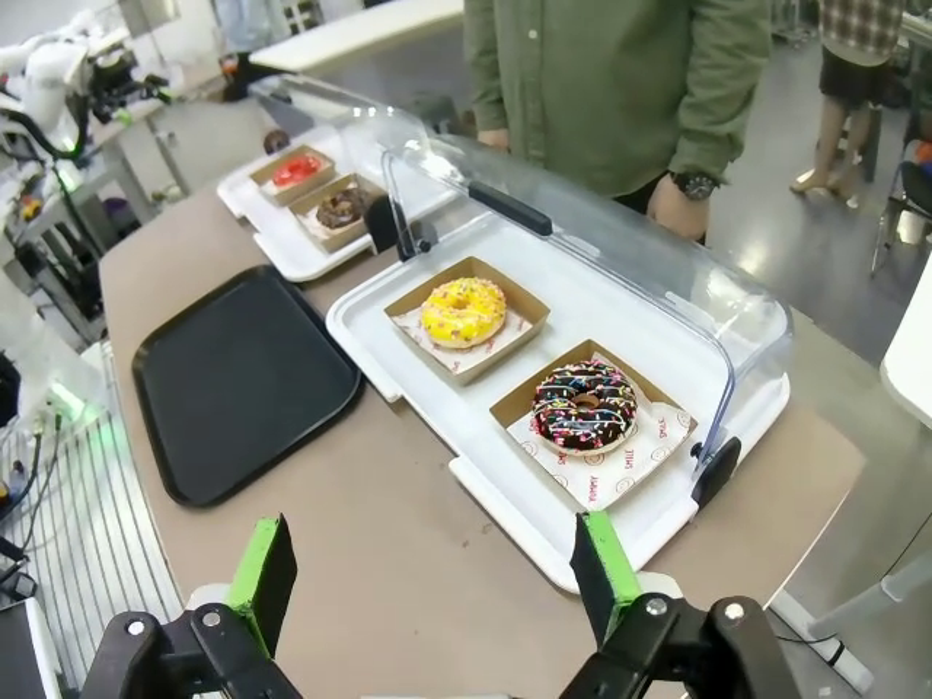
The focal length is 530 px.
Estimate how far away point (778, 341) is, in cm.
32.2
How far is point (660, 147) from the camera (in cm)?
65.0
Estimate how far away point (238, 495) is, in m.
0.543
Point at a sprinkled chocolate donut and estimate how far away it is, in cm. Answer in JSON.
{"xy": [584, 404], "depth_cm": 46.5}
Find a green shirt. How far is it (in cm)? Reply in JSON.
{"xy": [613, 93], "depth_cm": 59.1}
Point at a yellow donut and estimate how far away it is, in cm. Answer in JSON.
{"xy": [463, 312], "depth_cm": 54.5}
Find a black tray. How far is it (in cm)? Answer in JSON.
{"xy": [243, 377], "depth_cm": 62.3}
